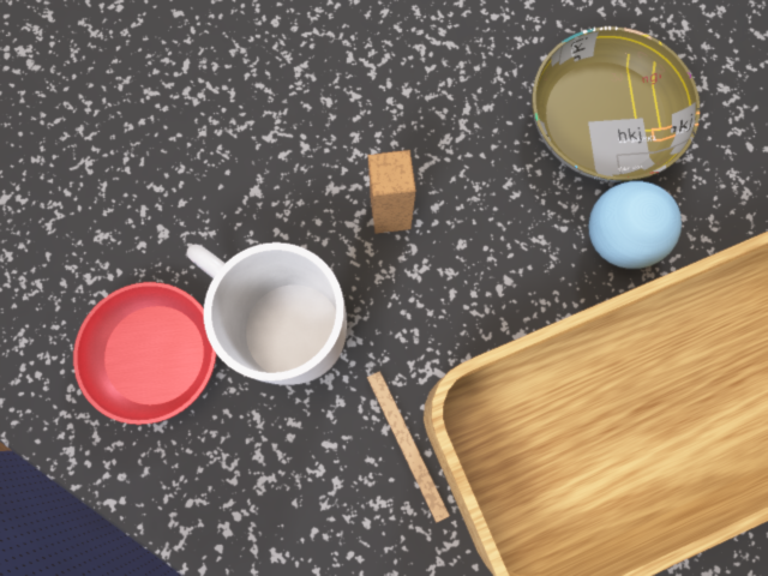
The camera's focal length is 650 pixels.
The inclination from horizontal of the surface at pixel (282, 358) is 0 degrees.
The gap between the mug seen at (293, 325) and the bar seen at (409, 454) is 23 mm.
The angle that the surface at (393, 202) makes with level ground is 90 degrees.
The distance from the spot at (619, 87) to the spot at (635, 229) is 132 mm.
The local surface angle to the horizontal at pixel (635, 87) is 0 degrees.
